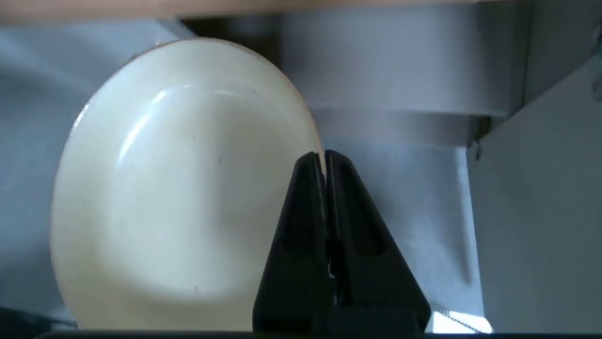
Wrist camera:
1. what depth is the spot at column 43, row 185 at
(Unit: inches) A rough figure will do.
about 20 in
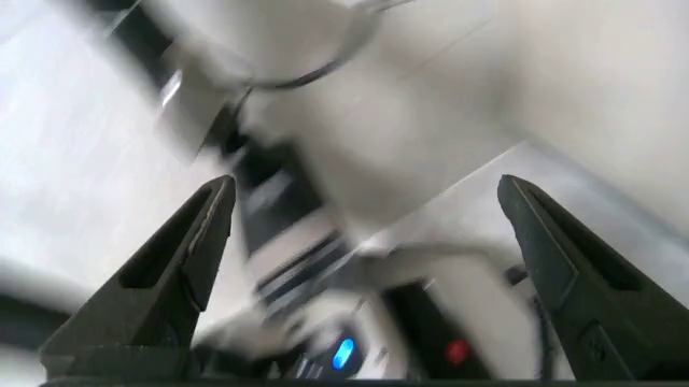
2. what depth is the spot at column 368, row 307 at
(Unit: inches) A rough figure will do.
about 21 in
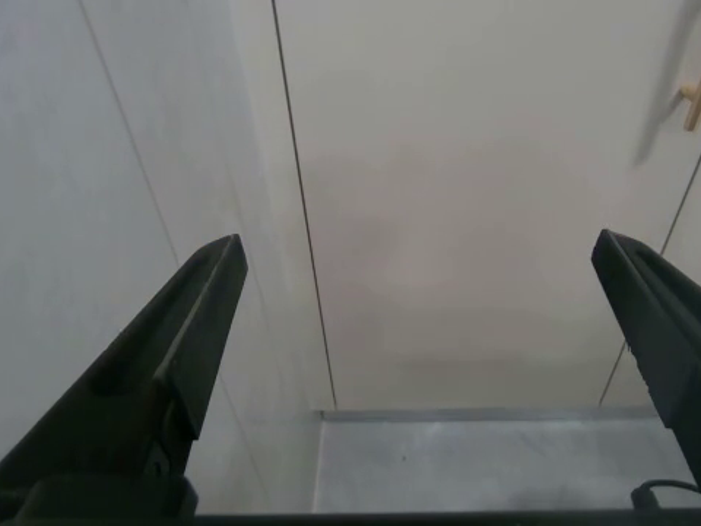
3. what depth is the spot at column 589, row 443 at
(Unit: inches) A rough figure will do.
about 30 in
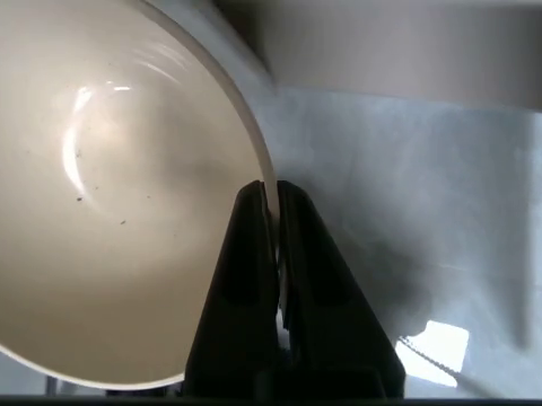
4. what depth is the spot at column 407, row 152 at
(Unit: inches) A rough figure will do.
about 27 in
